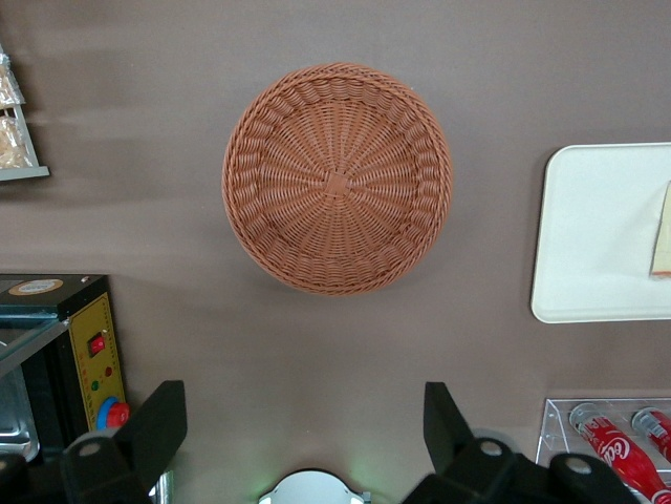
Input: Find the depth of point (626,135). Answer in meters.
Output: Roughly 0.553 meters.
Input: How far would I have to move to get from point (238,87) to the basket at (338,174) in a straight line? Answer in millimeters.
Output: About 173 millimeters.
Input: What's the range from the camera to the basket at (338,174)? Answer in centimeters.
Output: 55.3 centimeters from the camera.
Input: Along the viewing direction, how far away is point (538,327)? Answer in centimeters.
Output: The camera is 63.6 centimeters from point (538,327).
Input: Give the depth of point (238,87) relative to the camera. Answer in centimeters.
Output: That's 53.4 centimeters.
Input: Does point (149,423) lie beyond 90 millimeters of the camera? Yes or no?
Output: yes
